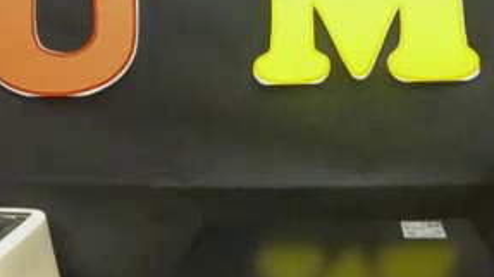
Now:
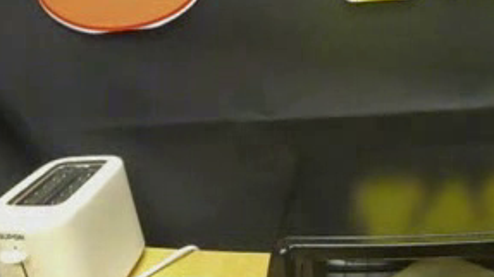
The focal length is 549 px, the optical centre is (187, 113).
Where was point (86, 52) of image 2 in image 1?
[20, 112]
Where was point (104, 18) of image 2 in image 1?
[39, 83]
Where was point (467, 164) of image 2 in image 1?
[358, 236]
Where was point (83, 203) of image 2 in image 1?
[8, 250]
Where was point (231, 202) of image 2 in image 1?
[141, 258]
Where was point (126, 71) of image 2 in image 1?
[55, 132]
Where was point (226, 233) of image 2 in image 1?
out of view
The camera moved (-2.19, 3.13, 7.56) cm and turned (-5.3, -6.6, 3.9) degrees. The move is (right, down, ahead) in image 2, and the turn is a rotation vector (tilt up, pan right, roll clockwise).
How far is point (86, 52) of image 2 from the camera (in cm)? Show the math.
Match in image 1: (20, 112)
Lens distortion: too large to triangulate
Estimated depth ≈ 73.6 cm
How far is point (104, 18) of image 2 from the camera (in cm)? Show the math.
Match in image 1: (39, 83)
Lens distortion: too large to triangulate
Estimated depth ≈ 72.3 cm
